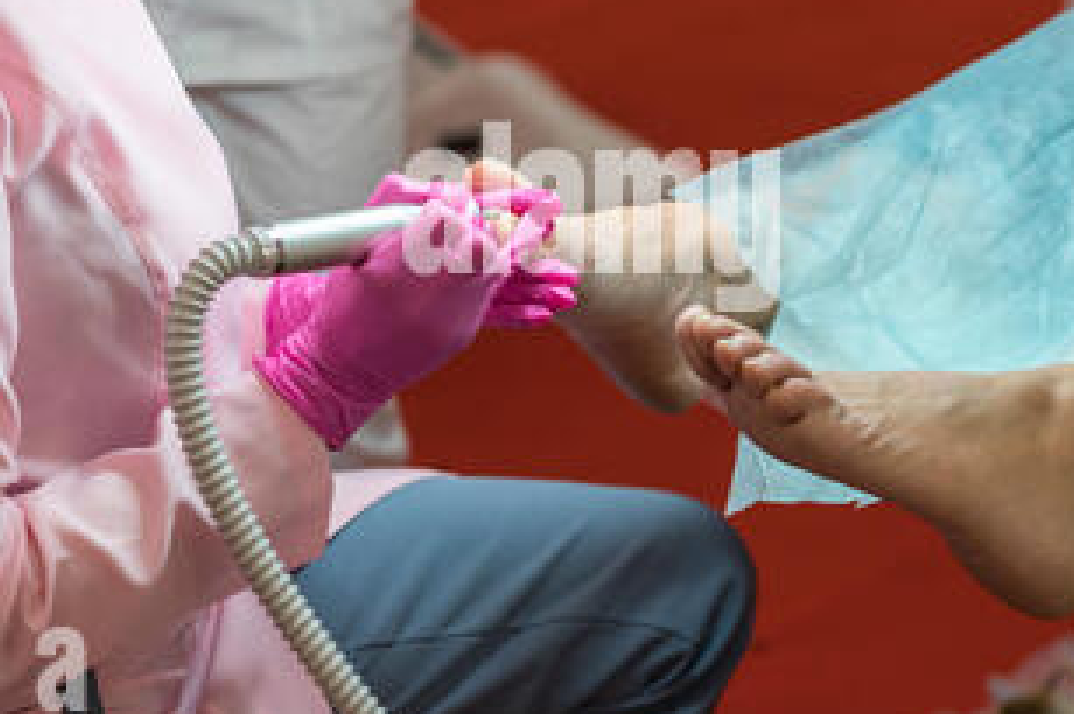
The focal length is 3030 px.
Q1. What distance separates the pink latex glove at (379,320) from the grey trouser at (540,610)? [cm]
A1. Estimated: 27 centimetres.

Q2. Which is closer to where the photo was taken from, the grey coiled hose or the grey trouser?
A2. Pretty sure it's the grey coiled hose.

